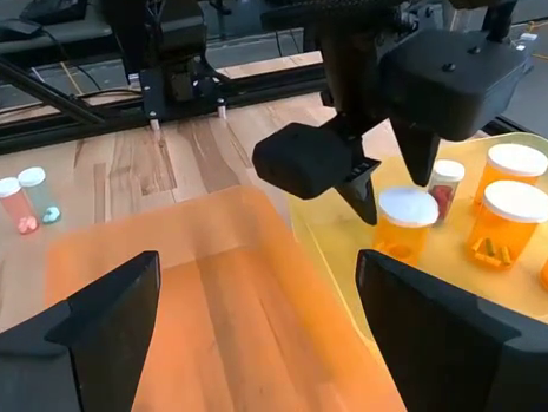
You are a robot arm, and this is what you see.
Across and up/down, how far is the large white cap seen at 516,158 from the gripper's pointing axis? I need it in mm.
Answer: right: 238 mm, then down: 26 mm
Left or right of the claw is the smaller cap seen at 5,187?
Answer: left
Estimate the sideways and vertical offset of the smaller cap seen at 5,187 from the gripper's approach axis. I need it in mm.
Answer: left: 238 mm, then down: 66 mm
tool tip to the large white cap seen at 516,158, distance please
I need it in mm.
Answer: 330 mm
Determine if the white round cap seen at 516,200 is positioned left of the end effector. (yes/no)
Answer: no
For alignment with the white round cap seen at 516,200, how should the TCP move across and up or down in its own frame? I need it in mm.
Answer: right: 208 mm, then down: 46 mm
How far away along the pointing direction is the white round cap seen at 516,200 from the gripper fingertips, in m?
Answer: 0.177 m
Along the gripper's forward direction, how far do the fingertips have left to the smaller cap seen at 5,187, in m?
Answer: 0.270 m
